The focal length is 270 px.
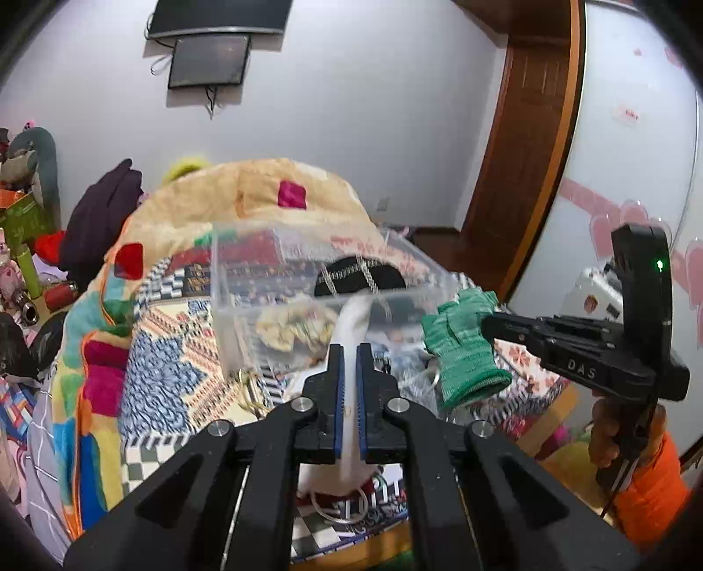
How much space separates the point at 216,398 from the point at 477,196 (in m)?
2.39

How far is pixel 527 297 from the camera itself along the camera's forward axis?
3.930 feet

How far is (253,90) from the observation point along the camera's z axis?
1084 mm

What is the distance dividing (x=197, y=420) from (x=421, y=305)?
23.5cm

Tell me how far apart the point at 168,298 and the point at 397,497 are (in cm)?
31.3

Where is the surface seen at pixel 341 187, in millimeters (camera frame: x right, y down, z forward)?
(-35, -315, 848)

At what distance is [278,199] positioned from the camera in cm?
68.8

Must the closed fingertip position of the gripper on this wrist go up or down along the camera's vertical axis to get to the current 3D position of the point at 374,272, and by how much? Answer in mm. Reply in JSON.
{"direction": "up", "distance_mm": 49}

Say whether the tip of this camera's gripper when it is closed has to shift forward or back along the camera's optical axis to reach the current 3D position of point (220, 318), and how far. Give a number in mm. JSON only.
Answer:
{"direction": "forward", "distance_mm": 43}

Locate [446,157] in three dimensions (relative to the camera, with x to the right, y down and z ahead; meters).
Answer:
(0.743, -0.985, 1.864)

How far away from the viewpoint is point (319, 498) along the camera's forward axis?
0.459ft

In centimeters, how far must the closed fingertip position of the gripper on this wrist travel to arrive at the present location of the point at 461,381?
10.8

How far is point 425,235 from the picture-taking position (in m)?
2.23

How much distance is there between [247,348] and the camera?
0.20 metres

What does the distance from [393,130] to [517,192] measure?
1.04m

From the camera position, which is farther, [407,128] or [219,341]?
[407,128]

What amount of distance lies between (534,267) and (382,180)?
1.14 metres

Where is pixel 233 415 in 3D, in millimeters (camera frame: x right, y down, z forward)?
(-94, 104, 181)

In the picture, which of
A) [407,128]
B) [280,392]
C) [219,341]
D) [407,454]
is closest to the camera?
[407,454]

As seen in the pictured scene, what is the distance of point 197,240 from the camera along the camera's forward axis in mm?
507

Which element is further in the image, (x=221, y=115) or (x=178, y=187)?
(x=221, y=115)

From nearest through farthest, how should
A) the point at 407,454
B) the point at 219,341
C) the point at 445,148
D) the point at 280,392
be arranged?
the point at 407,454, the point at 219,341, the point at 280,392, the point at 445,148

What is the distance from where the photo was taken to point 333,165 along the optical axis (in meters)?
1.55

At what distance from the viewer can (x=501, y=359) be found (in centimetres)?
30.8

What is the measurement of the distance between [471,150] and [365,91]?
110.4cm

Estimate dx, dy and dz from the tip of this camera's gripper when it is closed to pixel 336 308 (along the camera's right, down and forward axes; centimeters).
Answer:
(-1.2, -1.5, 9.0)

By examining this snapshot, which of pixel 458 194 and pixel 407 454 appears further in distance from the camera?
pixel 458 194
